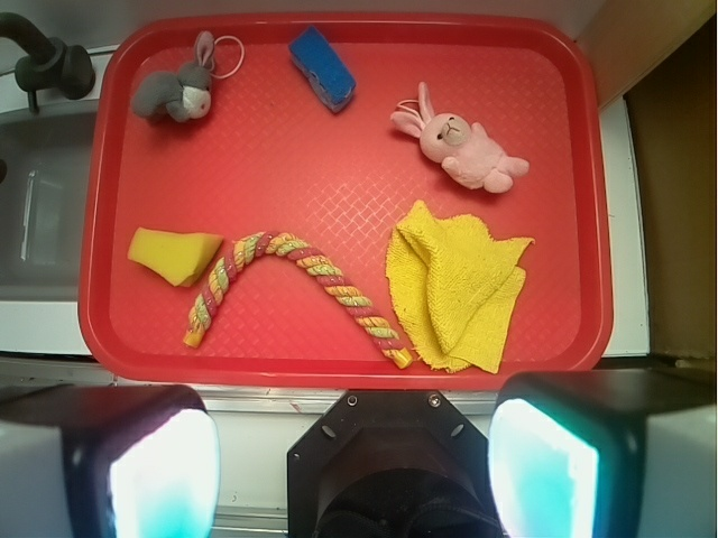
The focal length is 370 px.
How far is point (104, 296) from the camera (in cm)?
29.9
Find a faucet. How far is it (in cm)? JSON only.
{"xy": [45, 61], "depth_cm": 27.8}
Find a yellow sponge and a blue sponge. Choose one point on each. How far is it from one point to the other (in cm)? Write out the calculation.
Yellow sponge: pixel (174, 254), depth ≈ 27.9 cm
Blue sponge: pixel (322, 67), depth ≈ 29.4 cm
Difference across the image ≈ 18.9 cm
Depth difference = 29.4 − 27.9 = 1.5 cm
Straight-line distance = √(difference across the image² + depth difference²) = √(18.9² + 1.5²) = 19.0 cm
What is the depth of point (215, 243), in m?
0.29
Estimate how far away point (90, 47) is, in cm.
32.3
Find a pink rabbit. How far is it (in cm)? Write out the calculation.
Pixel: (462, 148)
Edge pixels: (413, 110), (511, 186)
Size in pixels = √((511 − 413)² + (186 − 110)²) = 124 px
Actual size ≈ 10.2 cm
Depth = focal length × actual size / size in pixels = 370 × 10.2 / 124 = 30.4 cm
